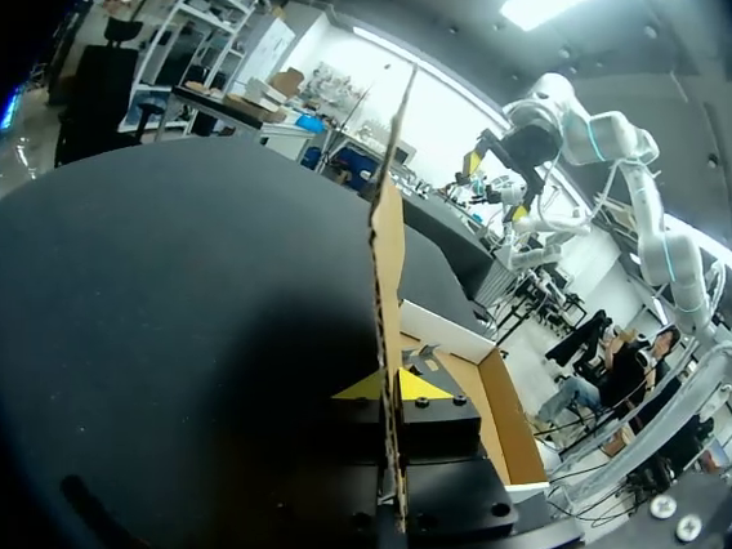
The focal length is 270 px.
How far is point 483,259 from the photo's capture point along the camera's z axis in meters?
1.27

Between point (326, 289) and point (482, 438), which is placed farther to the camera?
point (326, 289)

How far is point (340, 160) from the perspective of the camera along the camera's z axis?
3.94 meters

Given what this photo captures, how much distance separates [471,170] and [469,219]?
4.04 m

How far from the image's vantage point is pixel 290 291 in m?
0.27

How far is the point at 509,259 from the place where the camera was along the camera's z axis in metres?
1.84

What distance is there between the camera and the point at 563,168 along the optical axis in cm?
364.0

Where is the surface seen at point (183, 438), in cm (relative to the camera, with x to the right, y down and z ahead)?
(-10.5, 9.0, 10.5)

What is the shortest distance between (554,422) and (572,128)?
214.1 centimetres

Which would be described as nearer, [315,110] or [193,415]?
[193,415]

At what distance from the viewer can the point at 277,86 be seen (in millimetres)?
1173

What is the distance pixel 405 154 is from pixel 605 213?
163.05 inches

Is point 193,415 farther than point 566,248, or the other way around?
point 566,248

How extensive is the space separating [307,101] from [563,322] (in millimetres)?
6261

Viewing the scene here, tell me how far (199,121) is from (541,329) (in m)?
6.00

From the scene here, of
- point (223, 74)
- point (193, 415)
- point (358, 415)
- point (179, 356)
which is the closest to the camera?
point (358, 415)

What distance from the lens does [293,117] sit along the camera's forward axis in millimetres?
1540

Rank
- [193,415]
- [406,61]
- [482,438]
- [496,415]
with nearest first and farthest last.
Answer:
[193,415]
[482,438]
[496,415]
[406,61]

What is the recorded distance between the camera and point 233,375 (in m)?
0.16

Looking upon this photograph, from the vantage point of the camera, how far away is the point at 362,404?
0.269 ft

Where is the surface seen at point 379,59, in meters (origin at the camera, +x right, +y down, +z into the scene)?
(0.130, -3.623, 3.531)

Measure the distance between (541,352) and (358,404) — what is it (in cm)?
383.4

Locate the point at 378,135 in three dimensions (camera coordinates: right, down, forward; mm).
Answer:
(166, -2330, 4150)
